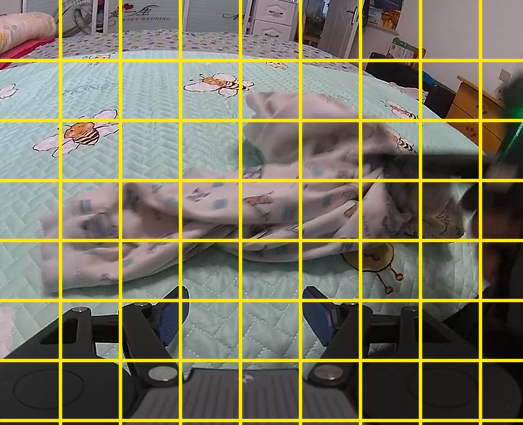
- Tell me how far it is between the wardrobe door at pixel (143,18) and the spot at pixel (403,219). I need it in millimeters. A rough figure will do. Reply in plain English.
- They're about 2501mm apart.
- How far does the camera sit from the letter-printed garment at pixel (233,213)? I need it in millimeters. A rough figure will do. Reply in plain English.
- About 185mm from the camera.
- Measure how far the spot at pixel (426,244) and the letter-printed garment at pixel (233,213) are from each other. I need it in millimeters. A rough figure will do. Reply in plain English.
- My estimate is 245mm.
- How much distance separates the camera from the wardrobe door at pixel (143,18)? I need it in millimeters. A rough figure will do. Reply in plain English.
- It's roughly 1787mm from the lens.
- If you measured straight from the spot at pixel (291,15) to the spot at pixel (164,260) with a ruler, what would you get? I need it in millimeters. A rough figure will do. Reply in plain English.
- I get 2701mm.
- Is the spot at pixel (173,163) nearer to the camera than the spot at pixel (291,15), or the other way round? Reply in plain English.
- The spot at pixel (173,163).
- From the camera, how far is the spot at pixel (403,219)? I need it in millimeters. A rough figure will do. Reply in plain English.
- Depth: 238mm.
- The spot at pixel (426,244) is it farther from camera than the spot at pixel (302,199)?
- yes
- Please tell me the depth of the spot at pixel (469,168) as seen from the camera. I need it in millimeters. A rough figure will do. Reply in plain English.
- 154mm.
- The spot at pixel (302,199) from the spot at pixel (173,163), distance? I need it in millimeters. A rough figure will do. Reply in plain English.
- Roughly 169mm.
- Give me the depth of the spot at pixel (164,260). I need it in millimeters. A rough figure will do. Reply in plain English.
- It's 188mm away.
